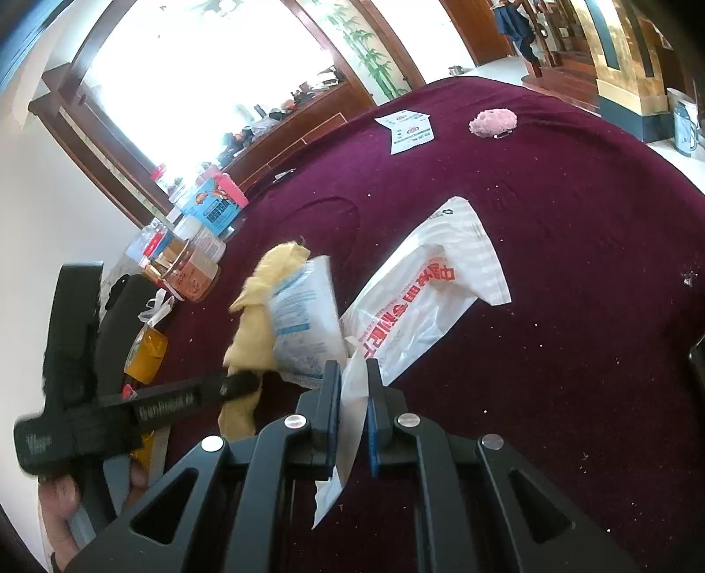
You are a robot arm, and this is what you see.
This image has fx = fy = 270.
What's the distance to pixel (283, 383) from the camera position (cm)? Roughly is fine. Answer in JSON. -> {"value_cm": 20}
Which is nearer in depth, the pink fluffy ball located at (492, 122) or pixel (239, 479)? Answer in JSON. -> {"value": "pixel (239, 479)"}
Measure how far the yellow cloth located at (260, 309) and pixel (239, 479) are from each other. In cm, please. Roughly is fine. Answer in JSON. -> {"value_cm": 15}
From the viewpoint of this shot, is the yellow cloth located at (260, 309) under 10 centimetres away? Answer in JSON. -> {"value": false}
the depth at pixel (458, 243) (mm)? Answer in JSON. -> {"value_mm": 125}
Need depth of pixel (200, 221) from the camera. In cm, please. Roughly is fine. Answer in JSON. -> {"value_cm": 45}
